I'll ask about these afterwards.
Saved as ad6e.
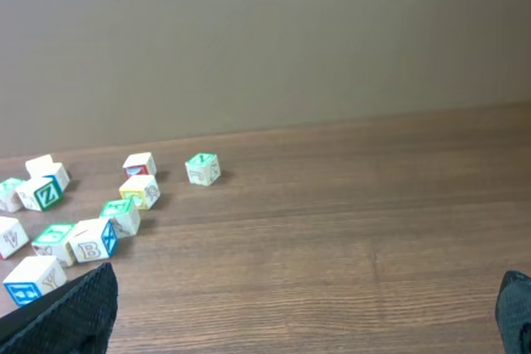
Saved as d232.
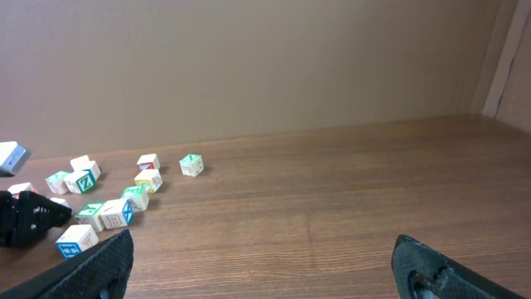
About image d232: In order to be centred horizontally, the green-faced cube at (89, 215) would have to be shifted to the right.
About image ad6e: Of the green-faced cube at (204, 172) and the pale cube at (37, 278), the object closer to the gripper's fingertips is the pale cube.
